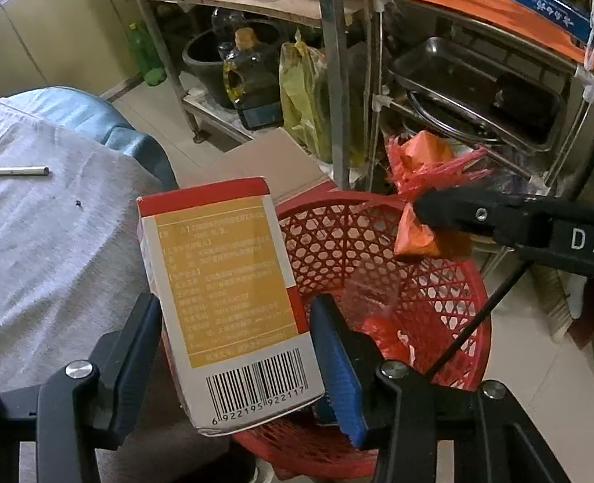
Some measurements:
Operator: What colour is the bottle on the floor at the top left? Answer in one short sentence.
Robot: The bottle is green.
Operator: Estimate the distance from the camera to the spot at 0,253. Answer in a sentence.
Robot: The camera is 26.4 cm from the spot at 0,253.
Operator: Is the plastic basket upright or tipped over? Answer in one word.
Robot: Upright
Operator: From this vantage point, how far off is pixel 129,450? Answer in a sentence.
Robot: It's roughly 18.3 cm from the lens.
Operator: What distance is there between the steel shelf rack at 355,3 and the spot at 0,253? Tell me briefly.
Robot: Best guess: 57.5 cm.
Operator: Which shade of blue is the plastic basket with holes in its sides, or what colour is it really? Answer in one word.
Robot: Red
